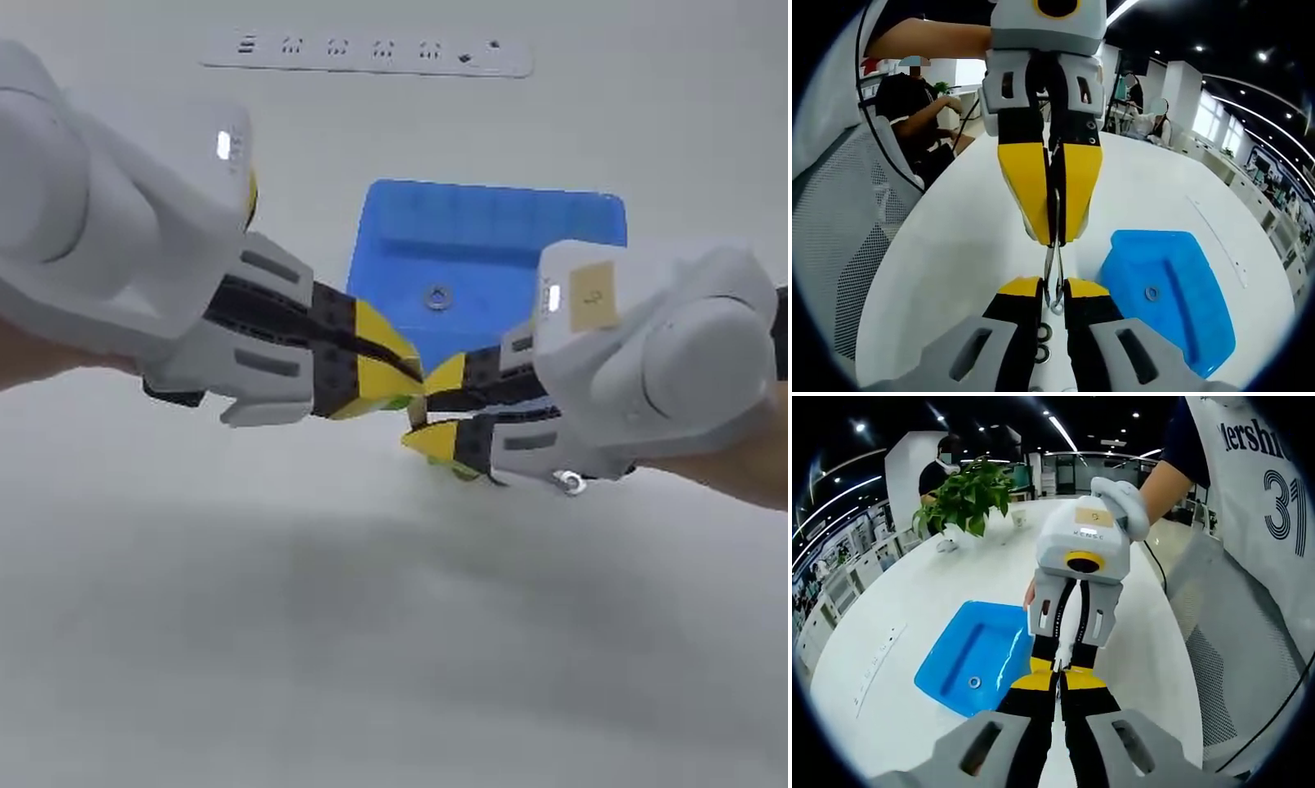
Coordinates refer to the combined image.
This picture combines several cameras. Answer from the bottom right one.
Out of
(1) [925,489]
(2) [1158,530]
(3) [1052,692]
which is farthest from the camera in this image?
(2) [1158,530]

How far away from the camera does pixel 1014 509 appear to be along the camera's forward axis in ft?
4.07

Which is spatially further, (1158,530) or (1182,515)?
(1182,515)

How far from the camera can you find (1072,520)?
0.360ft

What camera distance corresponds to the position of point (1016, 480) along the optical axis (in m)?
1.43

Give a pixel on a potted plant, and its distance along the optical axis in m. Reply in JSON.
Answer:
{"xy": [967, 494], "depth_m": 0.400}

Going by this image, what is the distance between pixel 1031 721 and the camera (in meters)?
0.05

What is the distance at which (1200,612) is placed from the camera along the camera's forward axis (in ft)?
0.81

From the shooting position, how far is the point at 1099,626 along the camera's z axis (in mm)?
154

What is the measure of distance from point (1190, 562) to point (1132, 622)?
19.6 cm

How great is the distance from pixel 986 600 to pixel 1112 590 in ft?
0.92

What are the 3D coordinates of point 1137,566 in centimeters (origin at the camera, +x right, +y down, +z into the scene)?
(22.1, -7.4, 43.4)

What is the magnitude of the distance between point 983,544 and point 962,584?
28.1 cm

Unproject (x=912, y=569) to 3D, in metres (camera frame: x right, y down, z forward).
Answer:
(-0.600, -0.099, 0.527)

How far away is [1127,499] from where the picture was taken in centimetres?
11.0

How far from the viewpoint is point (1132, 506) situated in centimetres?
11.0

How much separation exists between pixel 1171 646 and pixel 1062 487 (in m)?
6.55

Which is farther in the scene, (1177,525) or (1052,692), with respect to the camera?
(1177,525)
